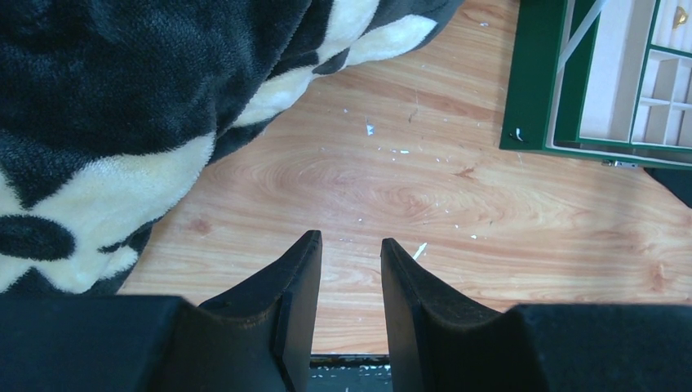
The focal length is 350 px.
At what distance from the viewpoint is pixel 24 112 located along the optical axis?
0.11 m

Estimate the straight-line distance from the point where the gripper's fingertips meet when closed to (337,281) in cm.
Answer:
20.4

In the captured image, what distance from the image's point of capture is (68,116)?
117 millimetres

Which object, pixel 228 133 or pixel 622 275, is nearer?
pixel 228 133

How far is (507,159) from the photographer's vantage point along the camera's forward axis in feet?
1.26

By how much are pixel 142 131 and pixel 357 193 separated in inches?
8.84

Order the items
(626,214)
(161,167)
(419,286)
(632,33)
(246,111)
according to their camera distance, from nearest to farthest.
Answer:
(419,286) → (161,167) → (246,111) → (632,33) → (626,214)

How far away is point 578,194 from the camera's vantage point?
0.42m

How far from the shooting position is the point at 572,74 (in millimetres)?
300

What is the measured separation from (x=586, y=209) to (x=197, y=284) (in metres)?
0.44

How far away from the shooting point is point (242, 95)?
15.8 cm

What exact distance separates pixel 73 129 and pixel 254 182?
7.32 inches

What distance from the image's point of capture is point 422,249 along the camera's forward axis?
36.6cm

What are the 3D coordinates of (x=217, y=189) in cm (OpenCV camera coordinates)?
(-11.4, -0.8, 29.8)

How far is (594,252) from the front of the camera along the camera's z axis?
44.4 centimetres

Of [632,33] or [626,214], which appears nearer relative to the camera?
[632,33]

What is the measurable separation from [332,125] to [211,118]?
0.577ft

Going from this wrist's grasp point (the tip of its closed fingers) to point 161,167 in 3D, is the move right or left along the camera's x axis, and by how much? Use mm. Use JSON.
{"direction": "left", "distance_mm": 76}

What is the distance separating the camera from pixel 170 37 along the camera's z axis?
11.9cm

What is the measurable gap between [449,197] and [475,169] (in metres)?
0.04

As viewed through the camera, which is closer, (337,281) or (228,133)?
(228,133)

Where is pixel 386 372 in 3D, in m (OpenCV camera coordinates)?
(0.036, 0.186, 0.376)

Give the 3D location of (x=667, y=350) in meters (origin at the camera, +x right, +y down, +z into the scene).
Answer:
(0.028, 0.014, 0.031)

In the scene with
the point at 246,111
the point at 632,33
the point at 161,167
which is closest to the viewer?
the point at 161,167

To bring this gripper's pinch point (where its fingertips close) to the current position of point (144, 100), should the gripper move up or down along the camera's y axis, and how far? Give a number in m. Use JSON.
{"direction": "up", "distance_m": 0.053}

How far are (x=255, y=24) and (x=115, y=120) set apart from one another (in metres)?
0.07

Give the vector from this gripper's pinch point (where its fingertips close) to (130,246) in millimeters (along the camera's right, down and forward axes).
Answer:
(-134, 10, 63)
